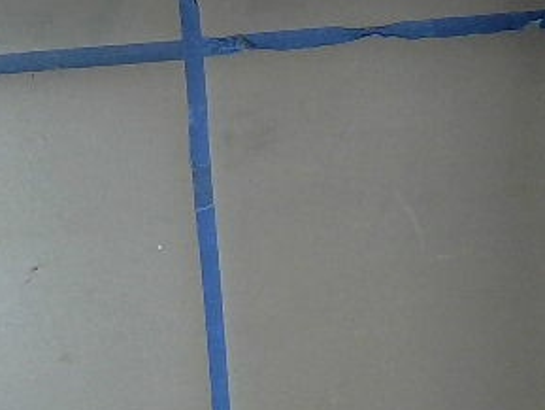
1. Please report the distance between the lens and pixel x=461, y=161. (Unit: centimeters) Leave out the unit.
47.6
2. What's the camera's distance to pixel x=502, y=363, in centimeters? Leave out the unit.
50.4
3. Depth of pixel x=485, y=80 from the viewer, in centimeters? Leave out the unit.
46.7
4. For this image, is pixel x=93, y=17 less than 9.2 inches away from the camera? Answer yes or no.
No.
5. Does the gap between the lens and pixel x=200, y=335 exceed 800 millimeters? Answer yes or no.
No.
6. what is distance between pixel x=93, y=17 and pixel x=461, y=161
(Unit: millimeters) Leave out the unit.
209
